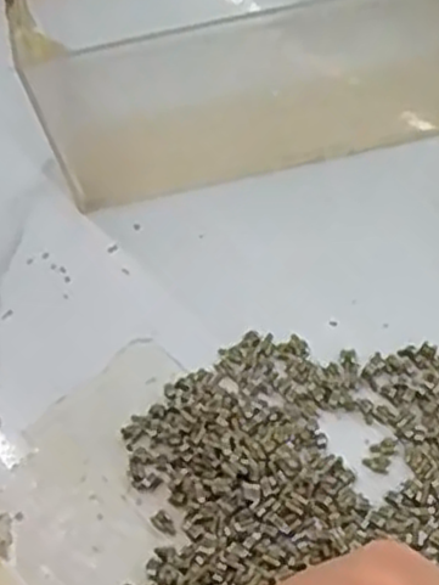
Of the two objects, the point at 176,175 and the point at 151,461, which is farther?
the point at 176,175

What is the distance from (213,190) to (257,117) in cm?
3.9

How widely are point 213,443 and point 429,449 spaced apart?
0.227 feet

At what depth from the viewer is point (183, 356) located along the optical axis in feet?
1.018

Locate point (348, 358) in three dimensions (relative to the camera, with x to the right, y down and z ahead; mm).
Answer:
(44, 22, 301)

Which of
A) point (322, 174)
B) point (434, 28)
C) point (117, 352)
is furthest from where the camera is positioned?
point (434, 28)

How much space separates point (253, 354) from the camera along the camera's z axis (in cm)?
30.7

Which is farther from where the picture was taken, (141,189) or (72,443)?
(141,189)

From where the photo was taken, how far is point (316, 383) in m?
0.297

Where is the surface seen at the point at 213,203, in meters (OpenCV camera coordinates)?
(-0.002, -0.034, 0.353)

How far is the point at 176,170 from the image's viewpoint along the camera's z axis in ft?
1.198

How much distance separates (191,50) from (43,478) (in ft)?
0.667

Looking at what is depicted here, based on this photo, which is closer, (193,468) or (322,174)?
(193,468)

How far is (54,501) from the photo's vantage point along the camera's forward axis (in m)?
0.287

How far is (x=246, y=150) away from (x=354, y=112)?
1.96 inches

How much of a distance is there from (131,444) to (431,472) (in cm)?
9.8

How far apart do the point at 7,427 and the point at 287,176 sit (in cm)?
14.2

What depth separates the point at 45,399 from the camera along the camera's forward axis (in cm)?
31.0

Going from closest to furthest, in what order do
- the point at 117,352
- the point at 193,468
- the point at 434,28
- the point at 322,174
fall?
the point at 193,468
the point at 117,352
the point at 322,174
the point at 434,28

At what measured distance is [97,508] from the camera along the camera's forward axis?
11.16 inches

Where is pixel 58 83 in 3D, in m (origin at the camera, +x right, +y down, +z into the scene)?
(-0.067, -0.087, 0.396)

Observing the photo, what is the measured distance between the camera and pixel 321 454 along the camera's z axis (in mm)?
280

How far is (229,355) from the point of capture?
0.308m
